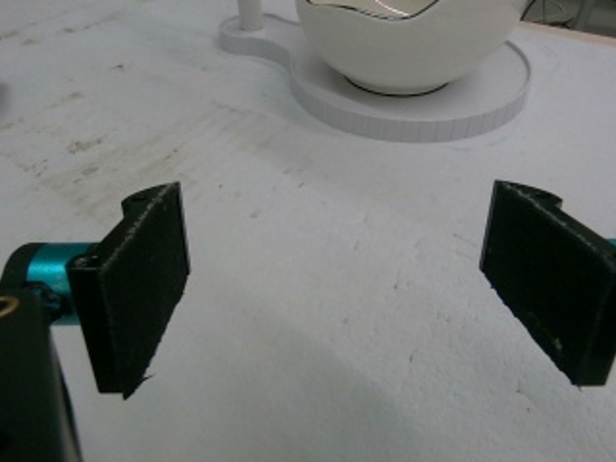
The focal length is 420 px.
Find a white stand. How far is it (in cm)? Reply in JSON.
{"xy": [462, 110], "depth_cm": 25.2}
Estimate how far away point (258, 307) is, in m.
0.17
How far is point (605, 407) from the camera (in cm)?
14.0
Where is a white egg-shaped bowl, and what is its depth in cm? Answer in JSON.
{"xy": [403, 52], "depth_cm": 22.3}
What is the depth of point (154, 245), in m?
0.09
